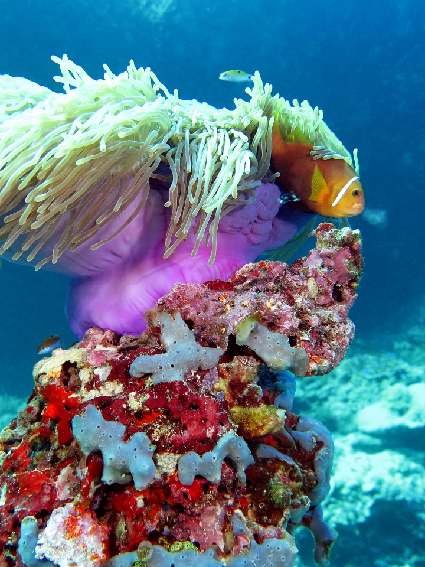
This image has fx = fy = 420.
distant one of the spot at (150,400), the orange clownfish at pixel (315,178) ... The orange clownfish at pixel (315,178)
far object the spot at (244,109) vs the spot at (203,460) ... The spot at (244,109)
the spot at (347,281) camera distance ... 265 mm
point-to-point distance the spot at (150,400)–the orange clownfish at pixel (315,178) ... 183 mm
real distance the spot at (347,281) to the spot at (244,109) ... 131 mm
